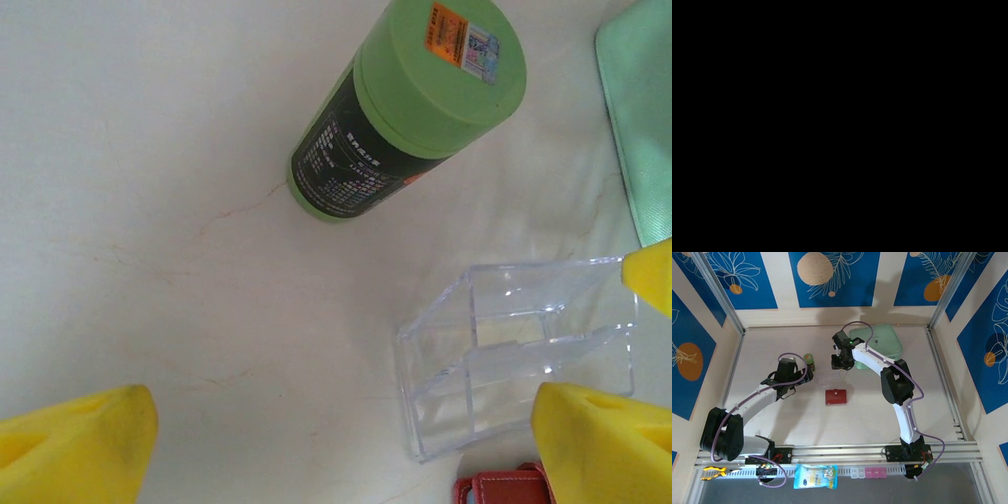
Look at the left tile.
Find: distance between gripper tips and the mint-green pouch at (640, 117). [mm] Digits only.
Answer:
322
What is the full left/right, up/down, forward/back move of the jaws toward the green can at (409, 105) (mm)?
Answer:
right: 19, then up: 59, then forward: 54
